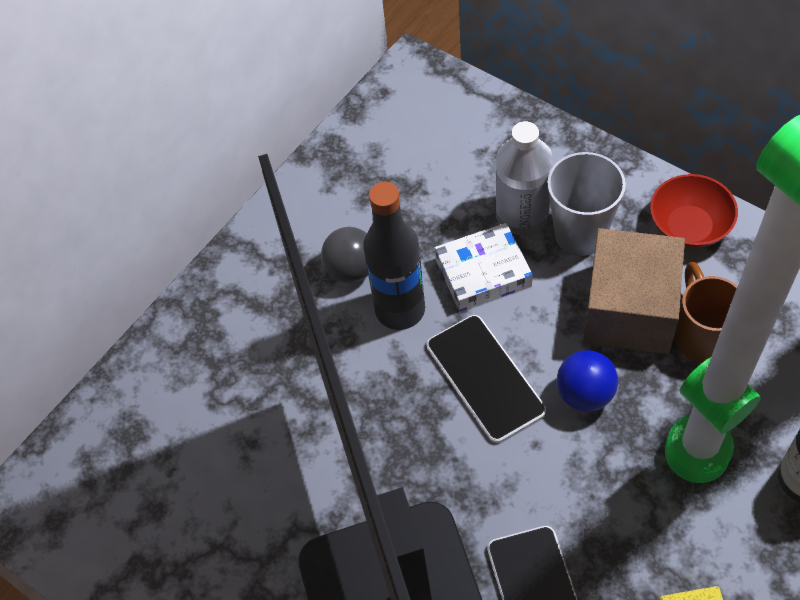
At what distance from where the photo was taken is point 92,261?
1.329 metres

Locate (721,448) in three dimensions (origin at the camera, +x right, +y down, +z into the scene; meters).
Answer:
(0.337, 0.156, 1.212)

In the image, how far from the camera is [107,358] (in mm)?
1359

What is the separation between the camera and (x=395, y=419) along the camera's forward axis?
129.3 centimetres

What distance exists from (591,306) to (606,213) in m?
0.114

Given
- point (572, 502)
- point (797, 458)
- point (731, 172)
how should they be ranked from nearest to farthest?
point (797, 458) → point (572, 502) → point (731, 172)

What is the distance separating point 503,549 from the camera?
120.1cm

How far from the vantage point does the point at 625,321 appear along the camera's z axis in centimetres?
126.5

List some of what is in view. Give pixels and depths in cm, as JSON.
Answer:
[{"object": "box", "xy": [483, 267], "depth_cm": 135.3}, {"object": "bottle", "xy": [393, 261], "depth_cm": 122.7}]

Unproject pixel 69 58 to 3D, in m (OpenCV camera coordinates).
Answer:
(-0.324, -0.237, 1.132)

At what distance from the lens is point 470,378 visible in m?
1.303

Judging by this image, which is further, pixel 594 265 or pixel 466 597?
pixel 594 265

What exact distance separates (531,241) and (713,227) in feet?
0.715

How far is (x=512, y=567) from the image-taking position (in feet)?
3.907

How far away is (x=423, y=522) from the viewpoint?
1.220 m

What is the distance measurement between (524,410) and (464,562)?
0.185 m

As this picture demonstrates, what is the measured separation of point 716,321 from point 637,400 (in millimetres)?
137

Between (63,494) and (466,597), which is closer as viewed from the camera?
(466,597)
